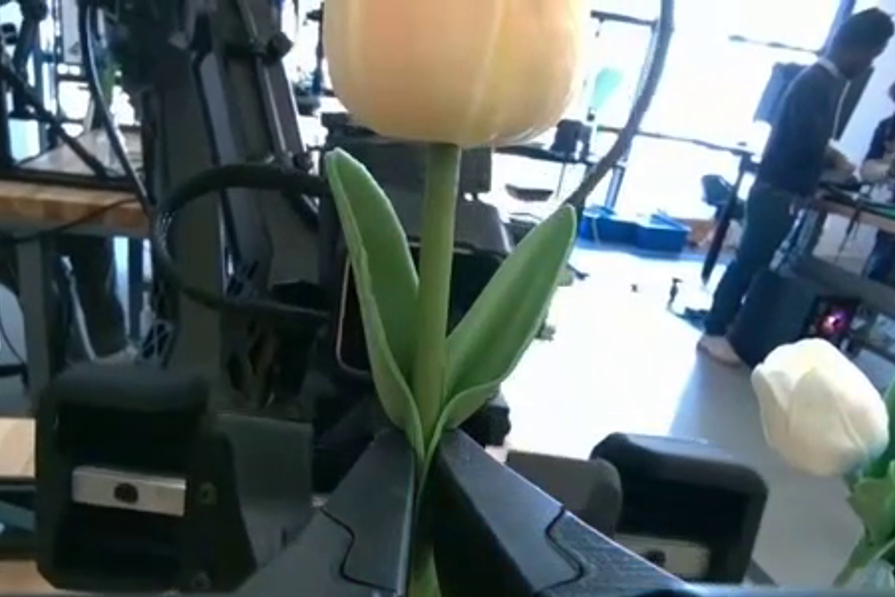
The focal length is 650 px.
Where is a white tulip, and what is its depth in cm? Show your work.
Location: (822, 406)
Opposite edges: (767, 359), (868, 460)
Span in pixels = sqrt((868 - 767)^2 + (460 - 359)^2) = 143 px
True span ≈ 4.3 cm
Distance from the camera = focal length * true span / span in pixels = 650 * 4.3 / 143 = 19.5 cm
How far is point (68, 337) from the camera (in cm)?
159.2
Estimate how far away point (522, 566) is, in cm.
6.4
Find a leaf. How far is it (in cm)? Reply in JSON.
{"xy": [880, 498], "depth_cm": 21.3}
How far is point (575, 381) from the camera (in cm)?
286.3
